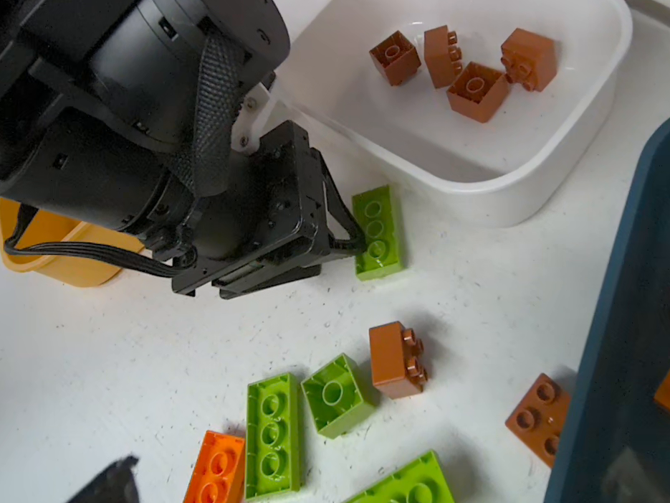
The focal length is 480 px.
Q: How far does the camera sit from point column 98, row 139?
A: 194 millimetres
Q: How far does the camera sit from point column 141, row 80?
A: 166 millimetres
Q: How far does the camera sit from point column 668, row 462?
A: 220 millimetres
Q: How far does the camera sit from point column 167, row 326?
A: 409 millimetres
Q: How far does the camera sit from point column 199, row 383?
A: 368 millimetres
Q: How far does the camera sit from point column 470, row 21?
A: 379 millimetres
